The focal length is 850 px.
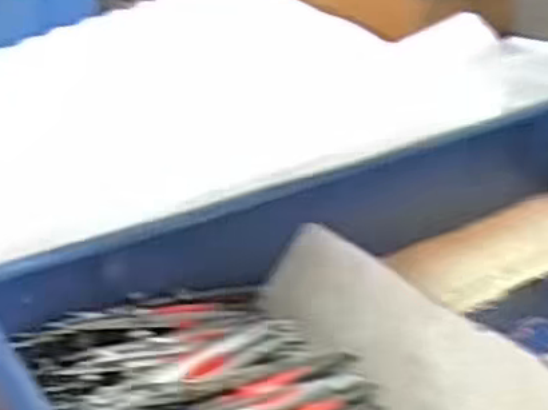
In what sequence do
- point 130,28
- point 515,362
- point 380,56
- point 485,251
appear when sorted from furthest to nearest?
point 130,28, point 380,56, point 485,251, point 515,362

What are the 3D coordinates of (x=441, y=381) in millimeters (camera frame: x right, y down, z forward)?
(76, 80, 388)

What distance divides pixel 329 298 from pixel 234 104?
0.26 meters

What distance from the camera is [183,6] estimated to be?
30.61 inches

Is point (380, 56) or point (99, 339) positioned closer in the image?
point (99, 339)

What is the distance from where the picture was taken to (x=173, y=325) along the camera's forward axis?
40.4cm

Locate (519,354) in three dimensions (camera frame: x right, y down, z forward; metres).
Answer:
(0.108, 0.066, 0.374)

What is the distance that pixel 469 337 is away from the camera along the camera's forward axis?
39.0 centimetres

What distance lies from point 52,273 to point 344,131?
0.28m

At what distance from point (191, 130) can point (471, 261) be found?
0.25 m

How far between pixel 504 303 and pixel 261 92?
26.2 cm

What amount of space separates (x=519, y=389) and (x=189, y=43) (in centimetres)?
43.1

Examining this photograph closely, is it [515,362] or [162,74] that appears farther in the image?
[162,74]

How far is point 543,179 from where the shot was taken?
0.58 m

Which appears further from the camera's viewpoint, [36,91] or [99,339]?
[36,91]

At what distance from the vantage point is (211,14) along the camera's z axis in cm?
74.6

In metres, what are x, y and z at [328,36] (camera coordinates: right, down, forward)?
(0.043, -0.134, 0.670)

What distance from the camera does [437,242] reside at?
1.744 ft

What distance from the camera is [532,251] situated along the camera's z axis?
0.53m

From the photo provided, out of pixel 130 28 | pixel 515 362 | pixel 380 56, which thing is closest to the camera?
pixel 515 362

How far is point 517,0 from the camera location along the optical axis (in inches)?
29.91

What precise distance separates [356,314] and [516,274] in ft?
0.43
